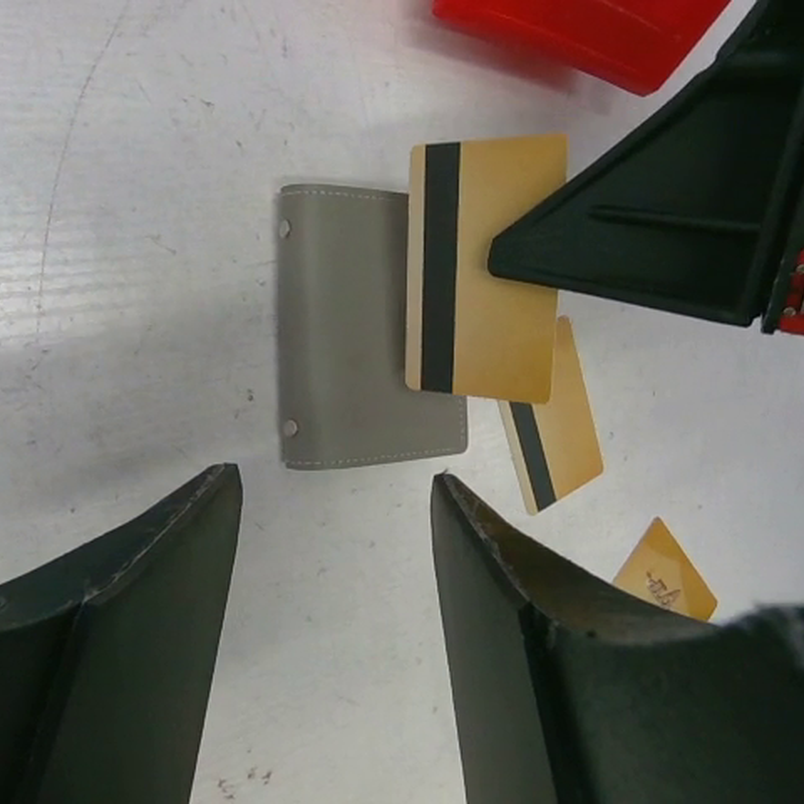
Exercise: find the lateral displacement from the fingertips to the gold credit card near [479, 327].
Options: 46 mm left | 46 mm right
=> 46 mm right
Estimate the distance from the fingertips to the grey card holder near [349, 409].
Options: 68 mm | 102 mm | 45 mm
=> 102 mm
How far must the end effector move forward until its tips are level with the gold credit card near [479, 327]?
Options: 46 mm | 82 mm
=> 82 mm
